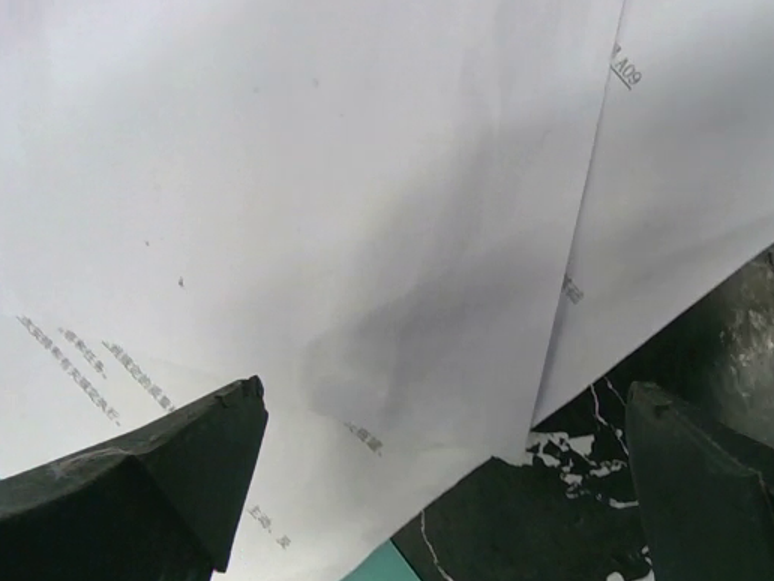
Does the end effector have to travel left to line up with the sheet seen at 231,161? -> yes
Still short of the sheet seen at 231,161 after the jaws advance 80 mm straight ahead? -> no
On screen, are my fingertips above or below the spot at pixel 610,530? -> above
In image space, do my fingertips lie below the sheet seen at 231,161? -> yes
